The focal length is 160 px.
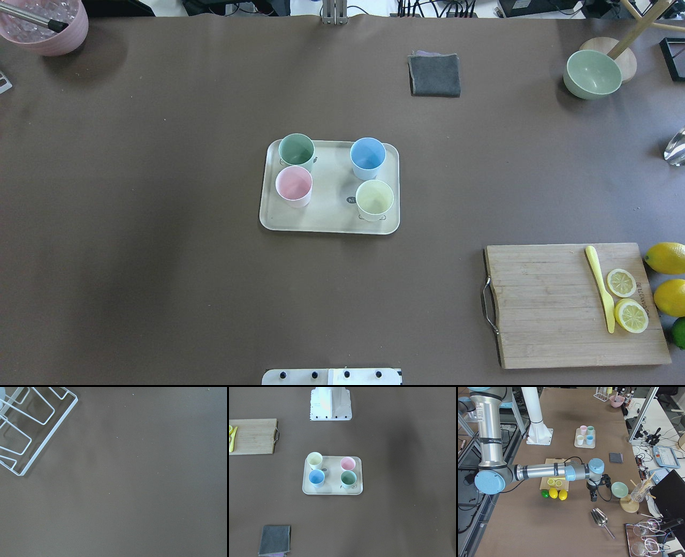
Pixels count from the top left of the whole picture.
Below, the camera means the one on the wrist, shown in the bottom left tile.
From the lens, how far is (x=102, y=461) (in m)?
0.375

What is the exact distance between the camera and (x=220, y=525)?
373 millimetres

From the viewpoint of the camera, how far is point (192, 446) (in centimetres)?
38.2

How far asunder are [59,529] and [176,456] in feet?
1.019

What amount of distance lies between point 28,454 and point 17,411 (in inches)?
4.07

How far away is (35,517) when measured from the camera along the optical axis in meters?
0.369

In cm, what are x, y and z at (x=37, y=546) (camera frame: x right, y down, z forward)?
(-16.7, 16.3, 36.5)

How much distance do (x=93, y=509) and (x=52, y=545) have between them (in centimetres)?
12.2

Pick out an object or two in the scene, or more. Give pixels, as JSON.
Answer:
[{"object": "wire rack", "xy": [24, 429]}]

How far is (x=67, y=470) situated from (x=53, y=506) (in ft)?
0.287

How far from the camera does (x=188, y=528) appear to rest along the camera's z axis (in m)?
0.366

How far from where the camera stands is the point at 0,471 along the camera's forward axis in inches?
14.82

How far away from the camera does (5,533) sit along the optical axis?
1.206 ft

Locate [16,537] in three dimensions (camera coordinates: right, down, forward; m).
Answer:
(-0.217, 0.145, 0.366)

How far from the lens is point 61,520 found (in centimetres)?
36.7
